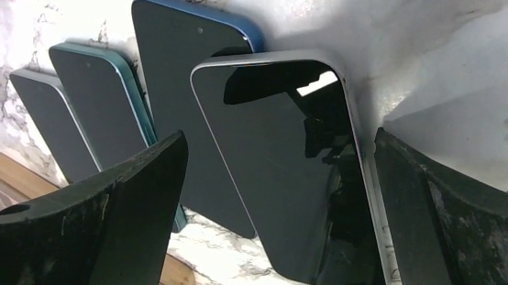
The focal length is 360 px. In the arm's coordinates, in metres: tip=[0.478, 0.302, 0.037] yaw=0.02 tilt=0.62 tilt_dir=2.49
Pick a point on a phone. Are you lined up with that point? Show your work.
Phone: at (278, 110)
Where the gripper would land, going straight down: (290, 131)
Gap right in the picture ≈ -0.006 m
Gap up in the picture ≈ 0.009 m
Picture right, in the arm's axes = (cos(yaw), sin(yaw)) = (cos(0.02), sin(0.02)) = (1.000, 0.020)
Picture up, in the arm's axes = (-sin(yaw), cos(yaw)) = (-0.020, 1.000)
Move = gap right · picture right + gap up · picture up = -0.006 · (1.000, 0.020) + 0.009 · (-0.020, 1.000) = (-0.006, 0.009) m
Goal = tip + move = (0.478, 0.302) + (-0.006, 0.009) = (0.472, 0.311) m
Length of the move = √((-0.006)² + 0.009²) = 0.011 m
Lined up (within 0.02 m)? 0.011 < 0.02, so yes
